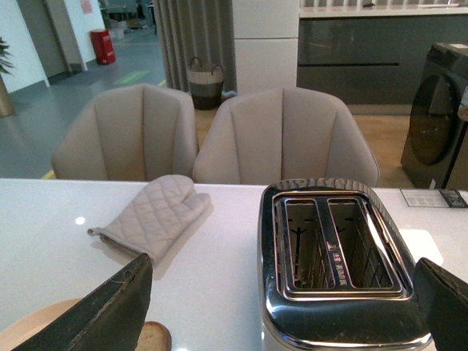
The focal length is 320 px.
- fingertips to the toaster: 18.7 centimetres.
